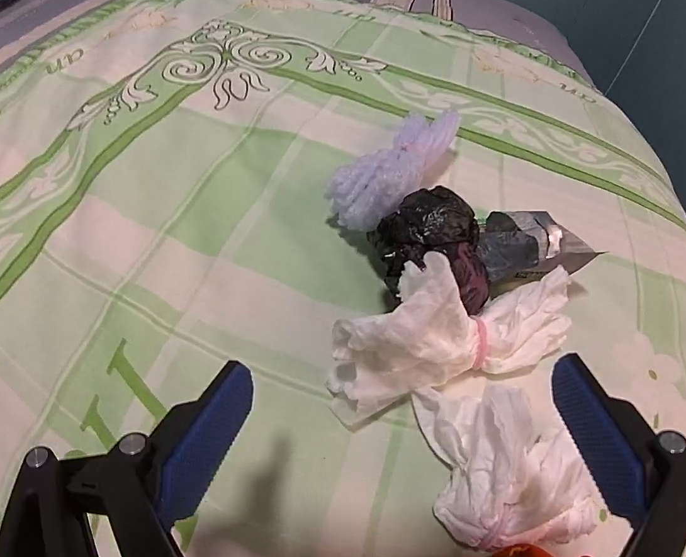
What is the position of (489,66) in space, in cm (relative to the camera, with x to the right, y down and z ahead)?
(18.5, -27.9, 42.5)

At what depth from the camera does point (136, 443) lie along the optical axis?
0.072 metres

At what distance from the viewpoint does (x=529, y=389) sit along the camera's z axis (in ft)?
0.643

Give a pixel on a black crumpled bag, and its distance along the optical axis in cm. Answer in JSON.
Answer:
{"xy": [427, 225], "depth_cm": 19.2}

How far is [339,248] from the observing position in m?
0.238

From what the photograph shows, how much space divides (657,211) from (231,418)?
0.424 metres

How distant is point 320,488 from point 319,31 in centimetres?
49.5

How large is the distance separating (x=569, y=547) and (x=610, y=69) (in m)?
1.689

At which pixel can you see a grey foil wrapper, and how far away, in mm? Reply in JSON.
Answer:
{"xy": [528, 237], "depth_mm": 210}

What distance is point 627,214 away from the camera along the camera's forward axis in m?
0.291

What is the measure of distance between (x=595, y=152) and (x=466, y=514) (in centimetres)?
38.9

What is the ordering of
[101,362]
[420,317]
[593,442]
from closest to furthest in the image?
[593,442]
[420,317]
[101,362]

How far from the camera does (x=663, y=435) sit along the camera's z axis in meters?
0.058

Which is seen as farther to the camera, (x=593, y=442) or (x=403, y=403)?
(x=403, y=403)

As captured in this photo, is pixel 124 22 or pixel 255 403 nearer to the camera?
pixel 255 403

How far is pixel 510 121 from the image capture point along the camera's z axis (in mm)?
355

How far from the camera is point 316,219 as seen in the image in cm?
24.9

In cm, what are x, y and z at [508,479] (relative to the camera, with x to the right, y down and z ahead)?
(6.4, 8.3, 13.2)

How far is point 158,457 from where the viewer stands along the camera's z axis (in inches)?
2.77

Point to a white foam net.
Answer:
[396, 171]

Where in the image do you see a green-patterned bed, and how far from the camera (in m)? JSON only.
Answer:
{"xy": [150, 218], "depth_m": 0.232}
